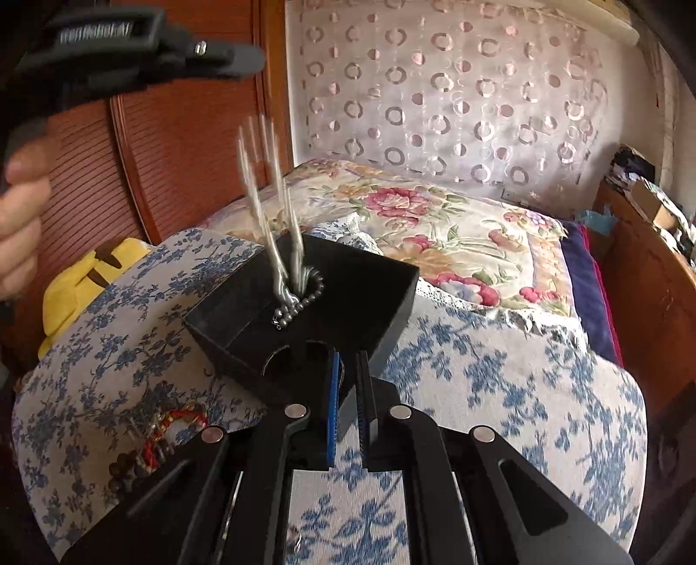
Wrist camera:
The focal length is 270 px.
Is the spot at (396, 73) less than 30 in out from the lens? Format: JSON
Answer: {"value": false}
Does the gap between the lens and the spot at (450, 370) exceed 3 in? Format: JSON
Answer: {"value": true}
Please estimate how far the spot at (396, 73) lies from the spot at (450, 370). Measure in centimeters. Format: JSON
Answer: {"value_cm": 196.0}
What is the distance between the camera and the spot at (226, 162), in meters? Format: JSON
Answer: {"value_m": 0.961}
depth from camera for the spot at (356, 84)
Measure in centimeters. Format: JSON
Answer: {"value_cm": 151.0}
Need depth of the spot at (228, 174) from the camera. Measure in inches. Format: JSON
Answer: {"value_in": 39.4}
